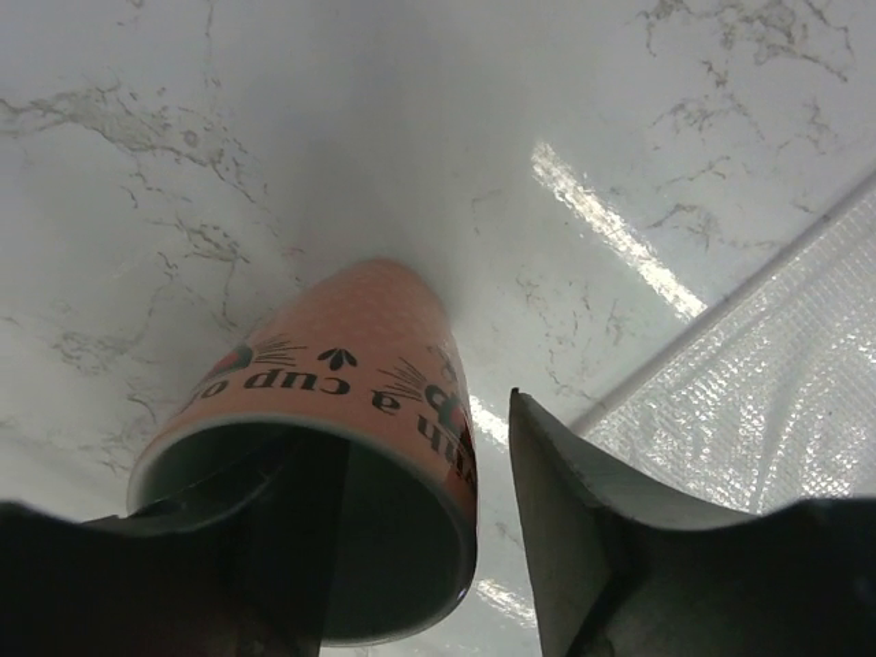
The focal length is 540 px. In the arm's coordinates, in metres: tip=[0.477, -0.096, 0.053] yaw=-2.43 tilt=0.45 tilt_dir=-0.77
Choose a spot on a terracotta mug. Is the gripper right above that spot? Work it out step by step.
Terracotta mug: at (357, 366)
Going straight down, the gripper lands at: (433, 346)
Error right in the picture ≈ -0.015 m
Error up in the picture ≈ 0.024 m (measured parallel to the ground, though from here the point appears below the landing spot)
Picture right, in the arm's axes = (cos(yaw), sin(yaw)) = (cos(-2.43), sin(-2.43)) = (-0.757, -0.653)
Picture up, in the arm's axes = (-sin(yaw), cos(yaw)) = (0.653, -0.757)
Move = error right × picture right + error up × picture up = -0.015 × (-0.757, -0.653) + 0.024 × (0.653, -0.757) = (0.027, -0.008) m
Goal = tip + move = (0.477, -0.096) + (0.027, -0.008) = (0.504, -0.104) m
Distance to move = √(0.027² + (-0.008)²) = 0.028 m
Lined up (within 0.02 m)? 0.028 ≥ 0.02, so no
